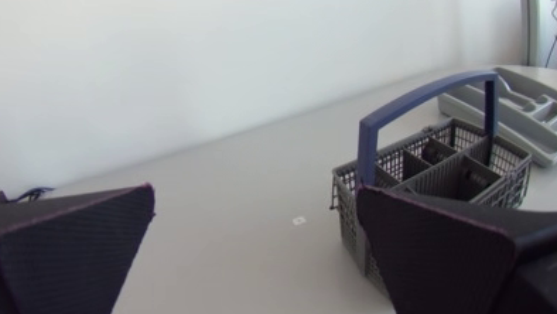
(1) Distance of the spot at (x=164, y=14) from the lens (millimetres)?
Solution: 632 mm
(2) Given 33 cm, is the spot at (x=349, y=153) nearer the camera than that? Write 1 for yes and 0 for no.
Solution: 0
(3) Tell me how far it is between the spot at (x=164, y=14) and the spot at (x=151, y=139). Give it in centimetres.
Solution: 30.4 cm
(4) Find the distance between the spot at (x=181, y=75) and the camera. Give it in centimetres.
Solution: 70.7 cm
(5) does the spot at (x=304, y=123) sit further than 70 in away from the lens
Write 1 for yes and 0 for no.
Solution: 0
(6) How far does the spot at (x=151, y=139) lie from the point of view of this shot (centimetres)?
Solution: 74.8 cm
